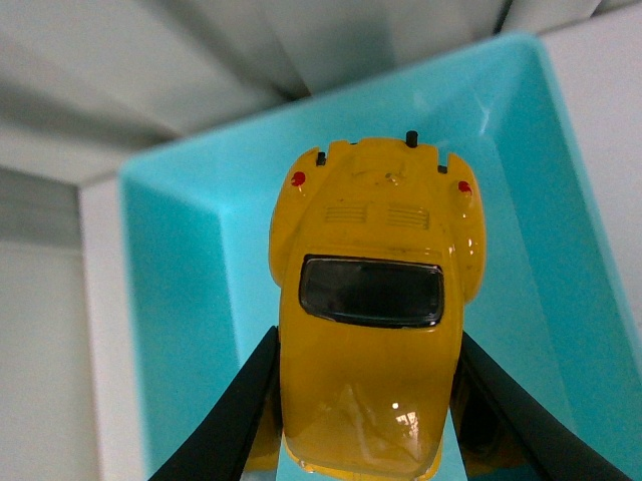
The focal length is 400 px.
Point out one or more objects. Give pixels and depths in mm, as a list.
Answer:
- yellow beetle toy (371, 381): 74 mm

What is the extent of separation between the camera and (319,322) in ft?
0.245

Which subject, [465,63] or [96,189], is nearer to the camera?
[465,63]

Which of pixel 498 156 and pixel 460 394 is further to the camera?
pixel 498 156

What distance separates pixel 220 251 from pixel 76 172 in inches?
5.64

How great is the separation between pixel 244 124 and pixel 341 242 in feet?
0.529

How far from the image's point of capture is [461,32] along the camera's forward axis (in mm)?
255

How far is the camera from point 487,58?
0.634 feet

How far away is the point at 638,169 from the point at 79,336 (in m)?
0.458

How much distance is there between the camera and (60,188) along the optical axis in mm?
356

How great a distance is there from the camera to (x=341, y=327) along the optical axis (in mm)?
74

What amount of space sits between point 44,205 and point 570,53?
1.419 feet

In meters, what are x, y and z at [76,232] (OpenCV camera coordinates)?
(-0.231, -0.013, 0.376)

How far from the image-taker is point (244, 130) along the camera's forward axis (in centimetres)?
21.8

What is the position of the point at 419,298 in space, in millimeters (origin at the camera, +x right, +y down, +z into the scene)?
(18, 9, 73)

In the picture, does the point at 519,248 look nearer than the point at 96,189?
Yes

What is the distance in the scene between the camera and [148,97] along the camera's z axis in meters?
0.234

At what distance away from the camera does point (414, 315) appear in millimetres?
72
